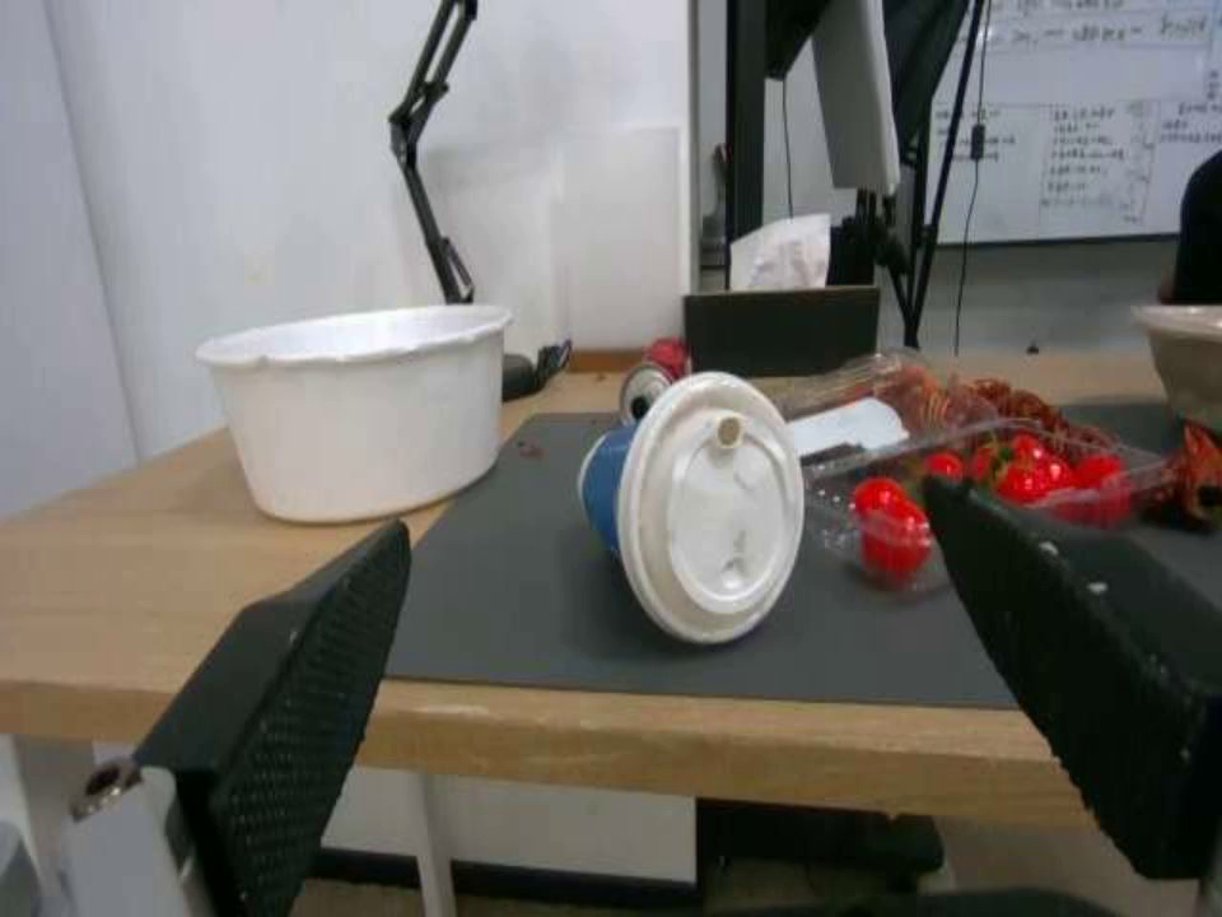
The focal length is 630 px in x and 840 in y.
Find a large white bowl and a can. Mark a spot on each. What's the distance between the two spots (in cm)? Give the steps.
Large white bowl: at (363, 415), depth ≈ 39.5 cm
Can: at (689, 492), depth ≈ 25.5 cm
Offset across the image ≈ 19.1 cm
Depth offset = 39.5 - 25.5 = 14.0 cm
Total distance = √(offset across the image² + depth offset²) = √(19.1² + 14.0²) = 23.7 cm
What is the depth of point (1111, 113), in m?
2.269
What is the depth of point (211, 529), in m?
0.432
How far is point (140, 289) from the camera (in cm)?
95.4
